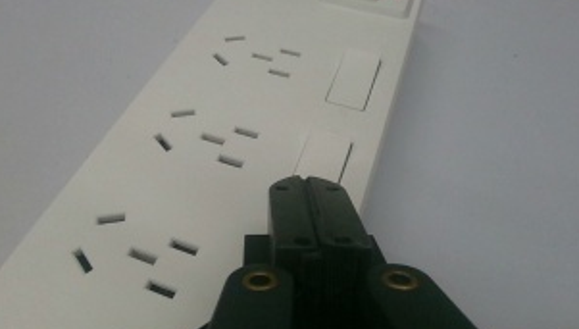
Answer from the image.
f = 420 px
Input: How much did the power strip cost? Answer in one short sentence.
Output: I can't tell its price from the photo.
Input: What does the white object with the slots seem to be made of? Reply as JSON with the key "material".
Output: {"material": "plastic"}
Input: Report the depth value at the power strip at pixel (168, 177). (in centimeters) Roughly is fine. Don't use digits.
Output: Thirteen centimetres
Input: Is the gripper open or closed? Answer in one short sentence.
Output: The gripper looks closed.
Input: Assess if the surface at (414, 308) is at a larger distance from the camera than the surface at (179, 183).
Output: No
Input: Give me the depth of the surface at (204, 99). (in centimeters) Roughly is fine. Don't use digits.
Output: Fifteen centimetres
